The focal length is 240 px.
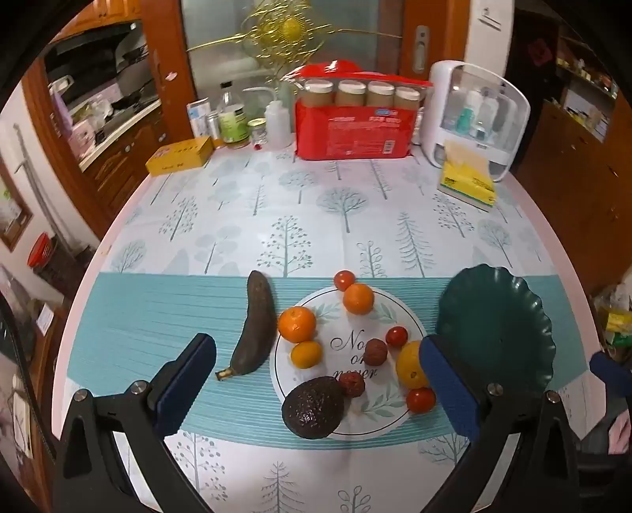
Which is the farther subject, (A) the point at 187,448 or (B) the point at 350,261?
(B) the point at 350,261

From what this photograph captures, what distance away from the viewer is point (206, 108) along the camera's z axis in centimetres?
54.6

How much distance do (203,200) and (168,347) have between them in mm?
309

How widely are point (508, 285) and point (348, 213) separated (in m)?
0.312

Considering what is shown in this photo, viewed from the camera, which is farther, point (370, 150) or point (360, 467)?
point (370, 150)

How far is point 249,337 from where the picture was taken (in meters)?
0.266

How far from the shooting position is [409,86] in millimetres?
398

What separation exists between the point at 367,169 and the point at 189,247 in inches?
16.09

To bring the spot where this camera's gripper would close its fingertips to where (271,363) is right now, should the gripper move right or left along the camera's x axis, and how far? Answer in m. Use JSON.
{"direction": "left", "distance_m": 0.052}

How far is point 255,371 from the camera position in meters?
0.269

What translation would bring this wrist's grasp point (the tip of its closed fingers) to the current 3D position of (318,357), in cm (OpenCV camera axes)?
(0.5, 6.7, 13.2)

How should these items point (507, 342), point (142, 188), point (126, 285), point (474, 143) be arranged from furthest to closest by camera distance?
point (142, 188)
point (474, 143)
point (126, 285)
point (507, 342)

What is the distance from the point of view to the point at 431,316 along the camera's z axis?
12.04 inches

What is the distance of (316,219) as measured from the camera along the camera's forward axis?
0.415 metres

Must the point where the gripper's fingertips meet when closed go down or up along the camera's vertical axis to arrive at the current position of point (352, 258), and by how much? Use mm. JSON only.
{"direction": "up", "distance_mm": 49}

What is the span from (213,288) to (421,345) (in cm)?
30.6

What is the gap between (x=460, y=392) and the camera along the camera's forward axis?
0.068m

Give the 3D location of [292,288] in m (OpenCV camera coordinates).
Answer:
(-0.031, 0.029, 0.336)

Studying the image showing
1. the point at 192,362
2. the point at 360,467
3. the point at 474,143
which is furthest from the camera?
the point at 474,143

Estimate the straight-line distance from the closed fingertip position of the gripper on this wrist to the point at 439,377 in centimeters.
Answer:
7.0

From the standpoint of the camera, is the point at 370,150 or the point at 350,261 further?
the point at 370,150

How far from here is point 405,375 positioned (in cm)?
23.4

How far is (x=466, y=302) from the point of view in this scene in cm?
30.4

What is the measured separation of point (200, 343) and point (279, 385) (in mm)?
194

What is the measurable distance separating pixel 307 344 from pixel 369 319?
0.304 feet

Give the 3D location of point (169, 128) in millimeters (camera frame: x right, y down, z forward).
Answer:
(-484, -467, 606)

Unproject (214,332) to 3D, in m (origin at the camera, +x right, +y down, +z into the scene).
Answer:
(-0.133, 0.086, 0.297)
